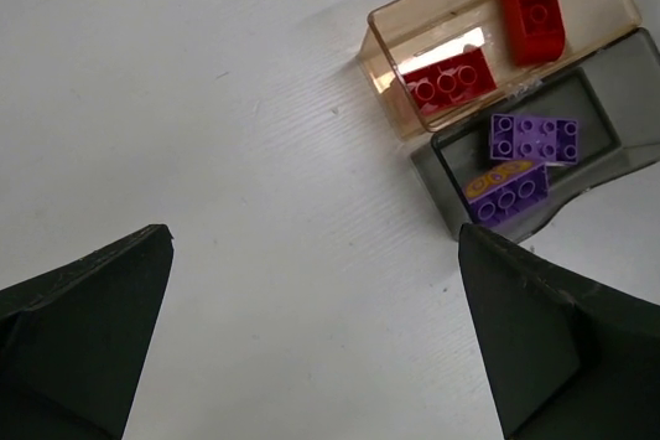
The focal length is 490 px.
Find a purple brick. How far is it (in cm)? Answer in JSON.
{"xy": [513, 187], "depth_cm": 31.4}
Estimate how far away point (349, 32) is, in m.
0.346
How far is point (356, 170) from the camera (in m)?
0.339
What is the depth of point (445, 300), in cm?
33.9
